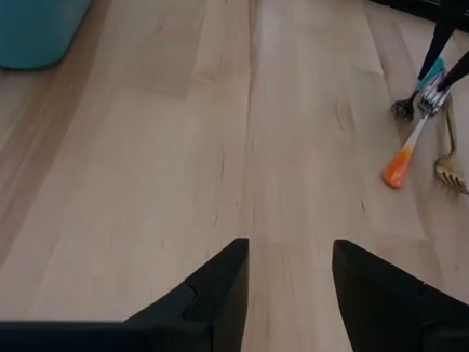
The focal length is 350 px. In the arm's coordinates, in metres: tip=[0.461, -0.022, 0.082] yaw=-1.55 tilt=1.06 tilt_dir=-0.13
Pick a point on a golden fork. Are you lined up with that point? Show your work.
Golden fork: pixel (452, 162)
Going straight down, the gripper lands at: (239, 341)
Gap right in the picture ≈ 0.176 m
Gap up in the picture ≈ 0.160 m
Picture right, in the arm's axes = (cos(yaw), sin(yaw)) = (cos(-1.55), sin(-1.55)) = (0.021, -1.000)
Picture up, in the arm's axes = (-sin(yaw), cos(yaw)) = (1.000, 0.021)
Move = gap right × picture right + gap up × picture up = 0.176 × (0.021, -1.000) + 0.160 × (1.000, 0.021) = (0.164, -0.173) m
Goal = tip + move = (0.461, -0.022) + (0.164, -0.173) = (0.625, -0.195) m
Distance to move = √(0.164² + (-0.173)²) = 0.238 m
Lined up (within 0.02 m)? 0.238 ≥ 0.02, so no
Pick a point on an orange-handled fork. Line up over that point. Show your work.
Orange-handled fork: pixel (407, 147)
Going straight down, the gripper lands at: (239, 341)
Gap right in the picture ≈ 0.132 m
Gap up in the picture ≈ 0.163 m
Picture right, in the arm's axes = (cos(yaw), sin(yaw)) = (cos(-1.55), sin(-1.55)) = (0.021, -1.000)
Picture up, in the arm's axes = (-sin(yaw), cos(yaw)) = (1.000, 0.021)
Move = gap right × picture right + gap up × picture up = 0.132 × (0.021, -1.000) + 0.163 × (1.000, 0.021) = (0.166, -0.129) m
Goal = tip + move = (0.461, -0.022) + (0.166, -0.129) = (0.627, -0.151) m
Distance to move = √(0.166² + (-0.129)²) = 0.210 m
Lined up to begin with (within 0.02 m)? 0.210 ≥ 0.02, so no
